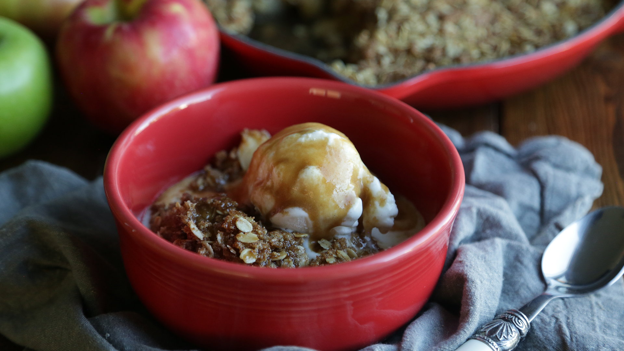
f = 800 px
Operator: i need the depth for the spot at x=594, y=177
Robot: 16.6 inches
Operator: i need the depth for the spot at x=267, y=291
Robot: 11.1 inches
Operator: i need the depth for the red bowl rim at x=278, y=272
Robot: 10.9 inches
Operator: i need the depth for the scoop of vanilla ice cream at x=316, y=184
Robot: 12.7 inches
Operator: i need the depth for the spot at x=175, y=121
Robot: 14.3 inches
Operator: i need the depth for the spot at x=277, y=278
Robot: 10.9 inches
